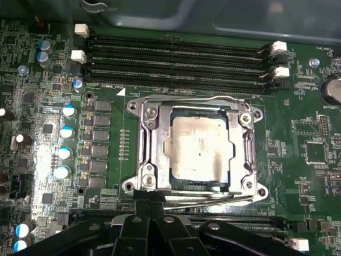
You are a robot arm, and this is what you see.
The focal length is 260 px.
Please check if the cpu seen at <198, 146>'s width goes beyond 0.1 metres.
(A) Yes (B) No
Answer:
B
distance from the cpu seen at <198, 146> to the socket seen at <150, 140>?
(A) 0.02 metres (B) 0.05 metres (C) 0.03 metres
Answer:
C
